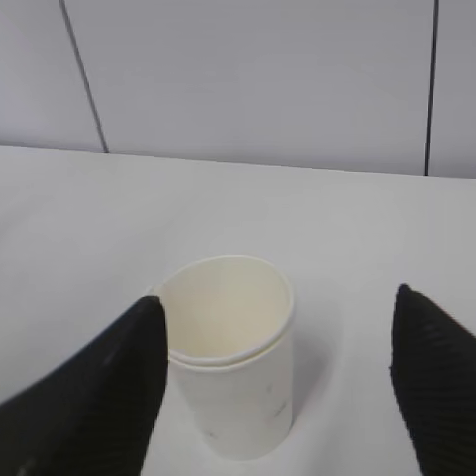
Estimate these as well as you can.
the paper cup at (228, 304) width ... 0.052m
